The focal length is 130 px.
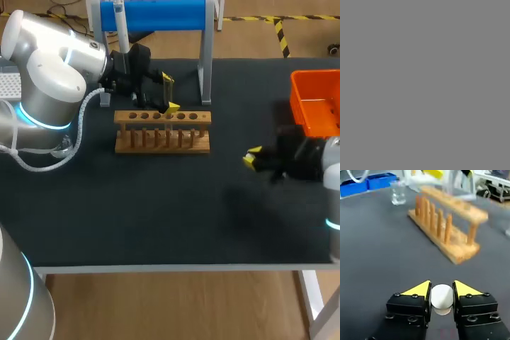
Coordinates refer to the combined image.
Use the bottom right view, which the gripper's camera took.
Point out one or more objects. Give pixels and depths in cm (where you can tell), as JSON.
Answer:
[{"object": "small white stopper", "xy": [441, 299]}, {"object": "rack", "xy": [447, 222], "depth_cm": 23.3}, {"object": "beaker", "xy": [398, 193]}]

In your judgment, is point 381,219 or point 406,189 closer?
point 381,219

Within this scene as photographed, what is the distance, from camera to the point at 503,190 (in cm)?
250.2

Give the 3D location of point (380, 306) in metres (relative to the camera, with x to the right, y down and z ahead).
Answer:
(-0.069, 0.079, 0.183)

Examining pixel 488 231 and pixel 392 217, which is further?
pixel 392 217

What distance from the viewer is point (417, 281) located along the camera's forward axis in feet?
0.716

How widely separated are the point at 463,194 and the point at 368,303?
0.626m

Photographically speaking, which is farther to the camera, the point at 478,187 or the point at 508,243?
the point at 478,187

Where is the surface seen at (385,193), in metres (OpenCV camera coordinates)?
(-0.221, -0.320, 0.629)

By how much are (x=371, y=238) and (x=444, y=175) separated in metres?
0.226

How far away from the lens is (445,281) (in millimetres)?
216

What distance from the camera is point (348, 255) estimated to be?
0.267 metres

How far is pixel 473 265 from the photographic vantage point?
9.36 inches

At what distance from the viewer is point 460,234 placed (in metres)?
0.293

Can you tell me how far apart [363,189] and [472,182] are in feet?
5.114

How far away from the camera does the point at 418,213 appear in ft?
1.173

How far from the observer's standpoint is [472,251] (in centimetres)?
24.8

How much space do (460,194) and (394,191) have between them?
1.054 ft
